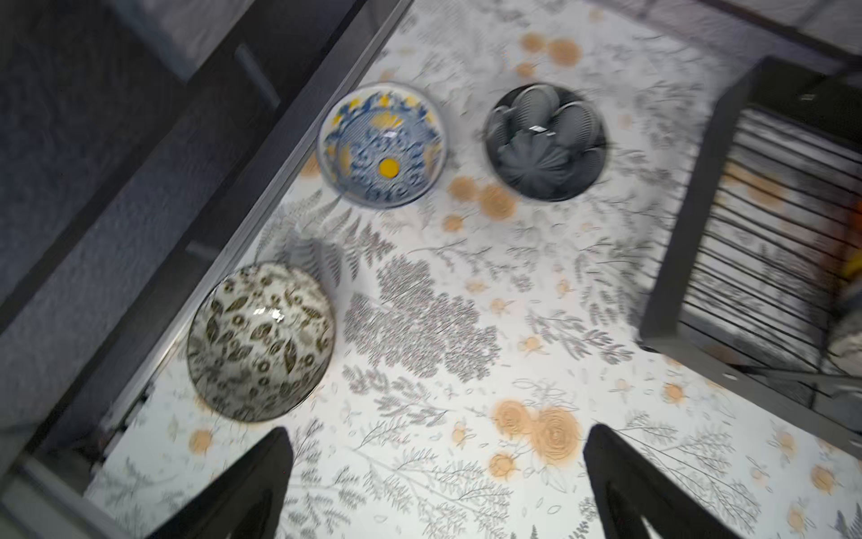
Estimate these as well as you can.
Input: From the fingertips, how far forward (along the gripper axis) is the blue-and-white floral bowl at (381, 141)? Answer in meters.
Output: 0.287m ahead.
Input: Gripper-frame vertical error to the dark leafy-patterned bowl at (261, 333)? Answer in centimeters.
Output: You'd move 9.3cm down.
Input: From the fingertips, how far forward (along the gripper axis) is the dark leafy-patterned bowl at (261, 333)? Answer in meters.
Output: 0.166m ahead.
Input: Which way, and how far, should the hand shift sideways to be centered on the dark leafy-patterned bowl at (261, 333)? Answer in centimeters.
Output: 16.4cm to the left.
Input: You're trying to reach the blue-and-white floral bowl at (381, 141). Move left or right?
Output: Left, I think.
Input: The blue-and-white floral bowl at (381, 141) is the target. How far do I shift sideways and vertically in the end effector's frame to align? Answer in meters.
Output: You'd move 0.058m to the left and 0.054m up.
